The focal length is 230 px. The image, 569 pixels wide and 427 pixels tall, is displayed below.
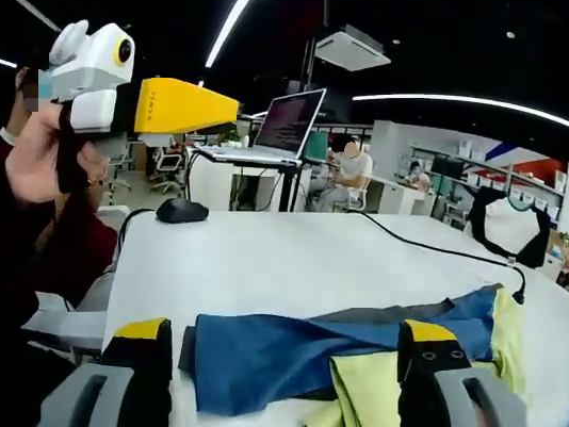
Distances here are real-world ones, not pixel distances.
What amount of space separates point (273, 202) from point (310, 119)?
5.298ft

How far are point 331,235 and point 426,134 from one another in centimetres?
599.4

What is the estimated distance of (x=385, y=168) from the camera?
19.359ft

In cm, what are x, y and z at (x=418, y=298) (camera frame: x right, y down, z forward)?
(18.3, 11.5, 25.3)

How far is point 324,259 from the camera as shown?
0.335 m

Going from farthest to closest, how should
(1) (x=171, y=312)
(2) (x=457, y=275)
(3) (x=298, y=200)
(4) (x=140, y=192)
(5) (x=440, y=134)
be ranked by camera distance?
1. (5) (x=440, y=134)
2. (4) (x=140, y=192)
3. (3) (x=298, y=200)
4. (2) (x=457, y=275)
5. (1) (x=171, y=312)

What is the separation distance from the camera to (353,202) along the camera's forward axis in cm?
225.1

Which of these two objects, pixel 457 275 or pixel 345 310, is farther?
pixel 457 275

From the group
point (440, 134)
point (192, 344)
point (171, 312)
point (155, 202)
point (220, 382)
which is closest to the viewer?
point (220, 382)

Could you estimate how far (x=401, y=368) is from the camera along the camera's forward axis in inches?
2.90

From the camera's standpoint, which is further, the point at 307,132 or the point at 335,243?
the point at 307,132

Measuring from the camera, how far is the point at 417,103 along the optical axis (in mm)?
4261

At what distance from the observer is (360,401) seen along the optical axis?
4.01 inches

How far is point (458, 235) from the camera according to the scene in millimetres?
706

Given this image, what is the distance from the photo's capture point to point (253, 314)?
0.180 meters

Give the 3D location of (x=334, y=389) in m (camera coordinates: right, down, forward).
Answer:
(0.035, 0.122, 0.119)

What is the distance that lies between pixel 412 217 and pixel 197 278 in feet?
2.856

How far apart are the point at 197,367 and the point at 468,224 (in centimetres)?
115.4

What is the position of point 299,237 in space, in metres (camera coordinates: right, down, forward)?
(0.028, 0.044, 0.405)

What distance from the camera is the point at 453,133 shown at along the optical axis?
4029 mm

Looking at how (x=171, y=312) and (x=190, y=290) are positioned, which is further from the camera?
(x=190, y=290)

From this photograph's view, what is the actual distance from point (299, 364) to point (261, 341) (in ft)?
0.123

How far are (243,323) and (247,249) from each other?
160 mm
